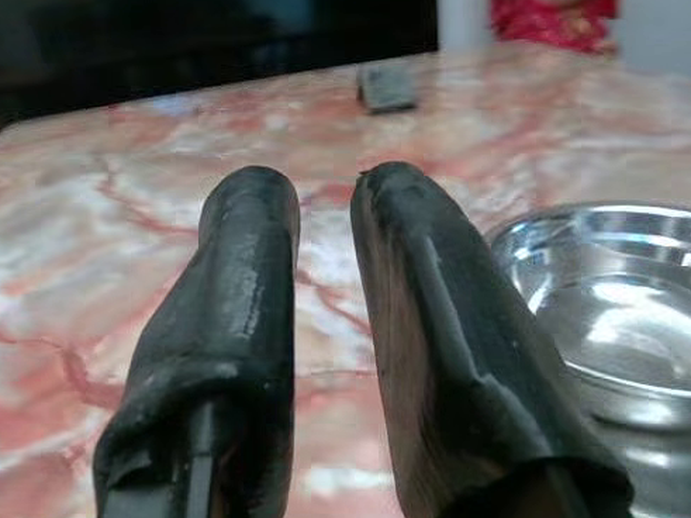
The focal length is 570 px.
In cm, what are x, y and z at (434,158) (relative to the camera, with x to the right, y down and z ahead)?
(8.3, -9.6, 55.1)

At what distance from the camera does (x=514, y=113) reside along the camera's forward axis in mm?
653

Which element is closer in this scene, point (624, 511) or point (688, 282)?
point (624, 511)

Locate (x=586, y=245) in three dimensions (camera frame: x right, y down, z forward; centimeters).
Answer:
(12.7, -0.7, 31.1)

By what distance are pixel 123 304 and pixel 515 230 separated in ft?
0.823

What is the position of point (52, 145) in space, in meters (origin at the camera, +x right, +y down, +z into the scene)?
(-0.399, -0.154, 0.752)

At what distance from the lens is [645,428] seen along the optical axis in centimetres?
22.8

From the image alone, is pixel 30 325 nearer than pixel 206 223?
No

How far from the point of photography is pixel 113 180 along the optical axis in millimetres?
592

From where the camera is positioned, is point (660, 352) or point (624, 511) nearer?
point (624, 511)

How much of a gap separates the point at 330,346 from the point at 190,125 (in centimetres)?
53.1

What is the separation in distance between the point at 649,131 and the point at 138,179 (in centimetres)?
50.8

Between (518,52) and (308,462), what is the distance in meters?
0.863

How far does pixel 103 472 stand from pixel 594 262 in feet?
0.961

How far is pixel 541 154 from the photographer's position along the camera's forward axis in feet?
1.756

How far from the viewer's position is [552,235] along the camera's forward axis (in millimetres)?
308

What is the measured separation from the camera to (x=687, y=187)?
0.448 metres

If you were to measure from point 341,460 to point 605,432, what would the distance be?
0.355ft

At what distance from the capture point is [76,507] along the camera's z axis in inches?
9.31

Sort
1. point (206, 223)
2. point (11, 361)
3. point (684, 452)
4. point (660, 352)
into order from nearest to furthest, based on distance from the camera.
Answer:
point (206, 223) < point (684, 452) < point (660, 352) < point (11, 361)

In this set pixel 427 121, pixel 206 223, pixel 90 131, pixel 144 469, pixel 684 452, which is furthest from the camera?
pixel 90 131

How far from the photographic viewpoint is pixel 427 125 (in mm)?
644

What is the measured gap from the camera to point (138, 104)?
35.10 inches
